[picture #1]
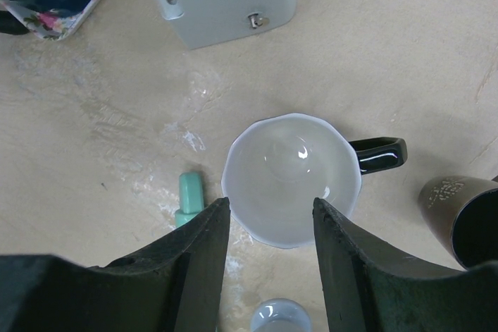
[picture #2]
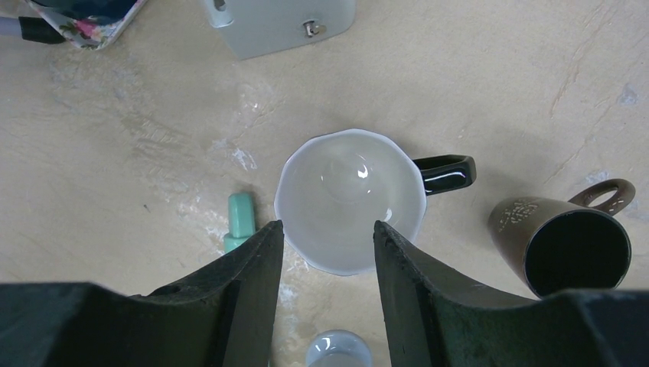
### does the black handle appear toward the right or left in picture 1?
Right.

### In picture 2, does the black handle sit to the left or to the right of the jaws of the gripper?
Right.

